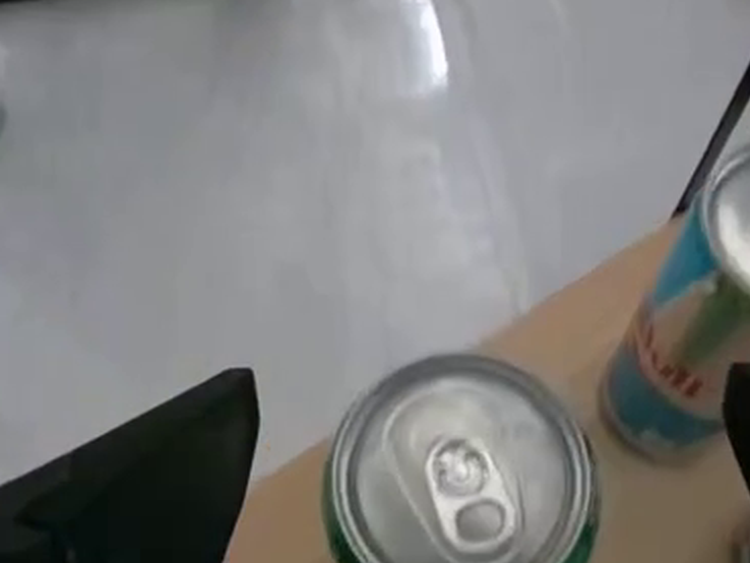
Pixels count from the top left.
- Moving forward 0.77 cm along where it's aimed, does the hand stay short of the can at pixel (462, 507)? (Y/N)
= Y.
